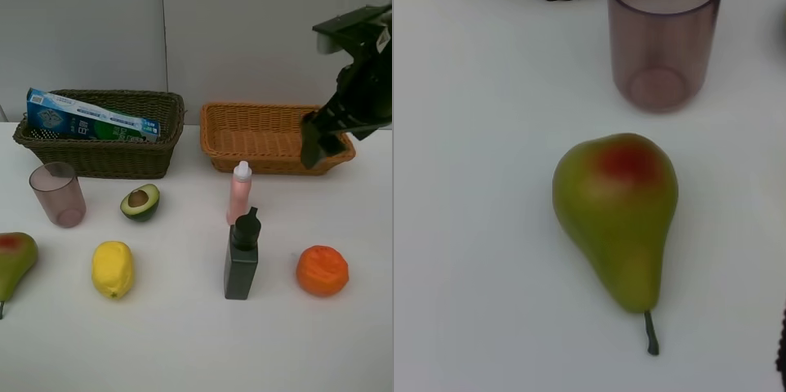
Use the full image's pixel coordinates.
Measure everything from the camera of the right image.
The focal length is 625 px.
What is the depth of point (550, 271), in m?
0.37
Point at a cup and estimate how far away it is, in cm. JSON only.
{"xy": [665, 24], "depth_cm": 35.4}
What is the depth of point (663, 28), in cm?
35.8
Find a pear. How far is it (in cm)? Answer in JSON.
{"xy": [615, 211], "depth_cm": 33.3}
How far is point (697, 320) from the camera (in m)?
0.35
